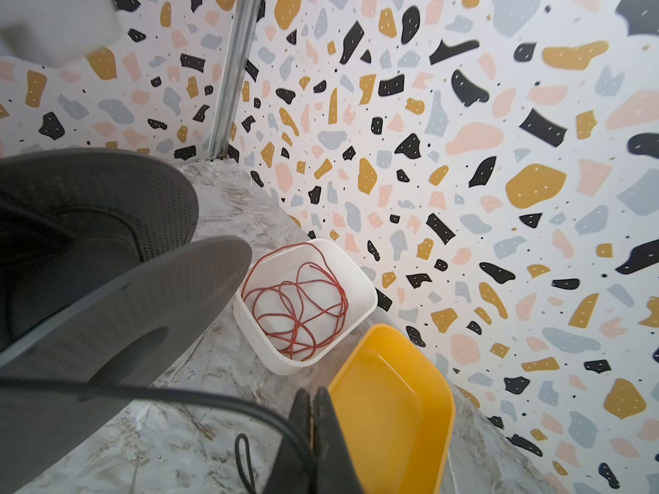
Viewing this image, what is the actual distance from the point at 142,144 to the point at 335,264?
18.30 inches

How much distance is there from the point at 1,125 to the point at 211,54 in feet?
1.162

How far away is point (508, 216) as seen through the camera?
439 mm

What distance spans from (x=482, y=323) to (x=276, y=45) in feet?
2.040

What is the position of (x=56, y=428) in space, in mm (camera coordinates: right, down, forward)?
(-140, 87, 134)

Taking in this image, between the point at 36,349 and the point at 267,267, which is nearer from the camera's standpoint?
the point at 36,349

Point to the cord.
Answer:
(179,395)

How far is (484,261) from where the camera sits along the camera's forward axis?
1.566ft

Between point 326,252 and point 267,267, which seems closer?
point 267,267

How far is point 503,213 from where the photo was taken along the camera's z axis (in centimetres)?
44.1

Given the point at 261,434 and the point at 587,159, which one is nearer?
the point at 261,434

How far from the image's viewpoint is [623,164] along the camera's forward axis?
0.361 metres

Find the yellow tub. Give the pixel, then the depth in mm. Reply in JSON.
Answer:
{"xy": [385, 406], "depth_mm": 444}

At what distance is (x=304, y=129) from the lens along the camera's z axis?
56.7 centimetres

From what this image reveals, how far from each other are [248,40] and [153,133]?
267 millimetres

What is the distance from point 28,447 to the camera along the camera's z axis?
124 mm

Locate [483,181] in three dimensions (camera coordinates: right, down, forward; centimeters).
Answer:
(23.2, -9.3, 43.9)

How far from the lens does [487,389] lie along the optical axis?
1.784 feet

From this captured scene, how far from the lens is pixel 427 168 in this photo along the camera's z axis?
47.4 cm
